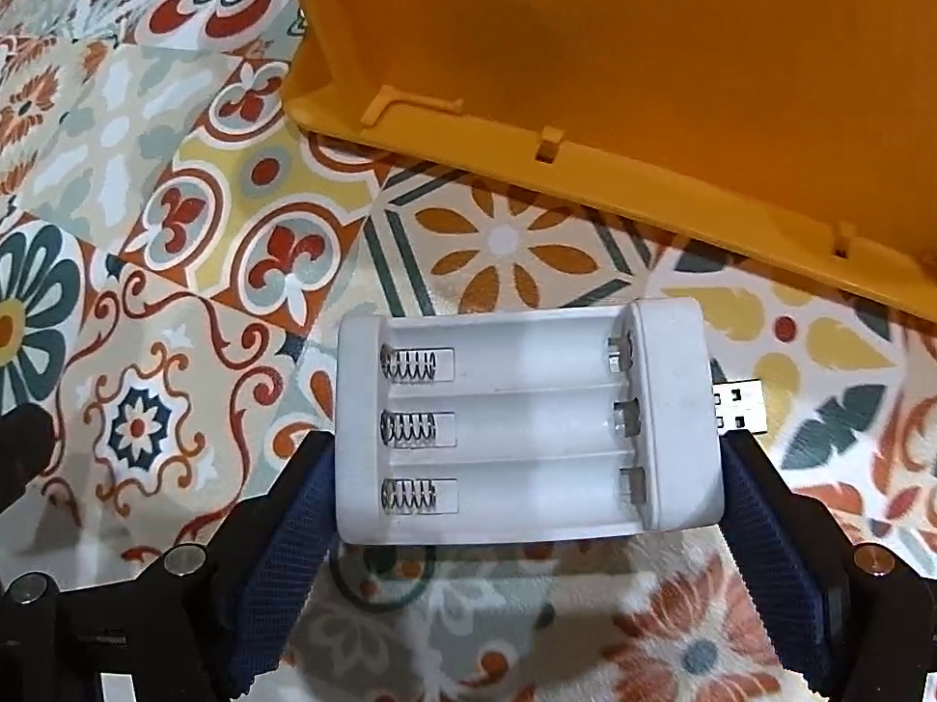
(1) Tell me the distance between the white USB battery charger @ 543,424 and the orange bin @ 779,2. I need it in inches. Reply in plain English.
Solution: The orange bin @ 779,2 lies at a distance from the white USB battery charger @ 543,424 of about 3.7 inches.
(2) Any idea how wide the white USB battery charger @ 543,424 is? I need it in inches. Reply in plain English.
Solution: A grasp on the white USB battery charger @ 543,424 requires a jaw opening of about 1.8 inches.
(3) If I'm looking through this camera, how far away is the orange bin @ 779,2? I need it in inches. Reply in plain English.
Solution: Seen from the camera, the orange bin @ 779,2 lies at a depth of 3.8 inches.
